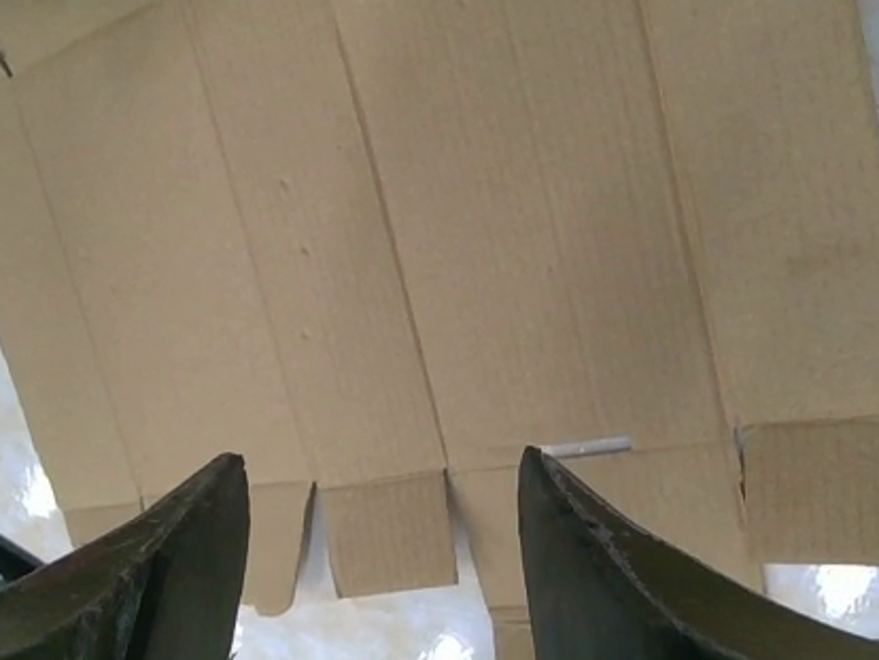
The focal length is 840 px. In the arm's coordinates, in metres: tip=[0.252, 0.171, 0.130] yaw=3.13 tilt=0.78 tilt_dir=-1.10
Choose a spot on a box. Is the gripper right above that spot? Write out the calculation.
Box: at (478, 160)
Going straight down, the gripper lands at: (550, 354)
Gap right in the picture ≈ -0.024 m
Gap up in the picture ≈ 0.058 m
Picture right, in the arm's axes = (cos(yaw), sin(yaw)) = (cos(3.13), sin(3.13)) = (-1.000, 0.012)
Picture up, in the arm's axes = (-sin(yaw), cos(yaw)) = (-0.012, -1.000)
Move = gap right · picture right + gap up · picture up = -0.024 · (-1.000, 0.012) + 0.058 · (-0.012, -1.000) = (0.023, -0.058) m
Goal = tip + move = (0.252, 0.171) + (0.023, -0.058) = (0.275, 0.113) m
Distance to move = √(0.023² + (-0.058)²) = 0.062 m
Lined up (within 0.02 m)? 0.062 ≥ 0.02, so no
